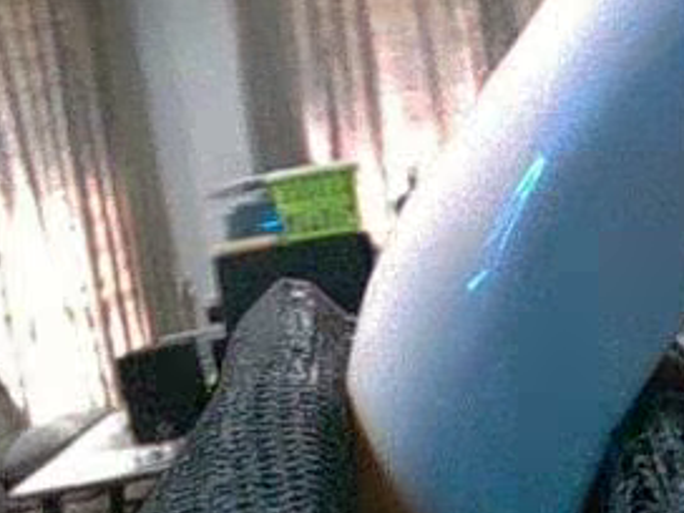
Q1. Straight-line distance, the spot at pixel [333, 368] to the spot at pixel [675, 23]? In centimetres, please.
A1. 3.7 cm

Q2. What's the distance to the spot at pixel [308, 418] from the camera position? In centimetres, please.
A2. 7.4 cm

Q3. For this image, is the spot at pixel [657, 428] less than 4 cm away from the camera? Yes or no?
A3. no

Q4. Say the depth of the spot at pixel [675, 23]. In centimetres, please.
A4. 6.9 cm

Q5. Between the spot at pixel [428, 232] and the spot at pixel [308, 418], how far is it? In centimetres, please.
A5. 1.7 cm

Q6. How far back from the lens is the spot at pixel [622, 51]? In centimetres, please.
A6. 7.0 cm

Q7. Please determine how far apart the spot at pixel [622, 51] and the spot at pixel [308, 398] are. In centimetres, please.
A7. 3.4 cm

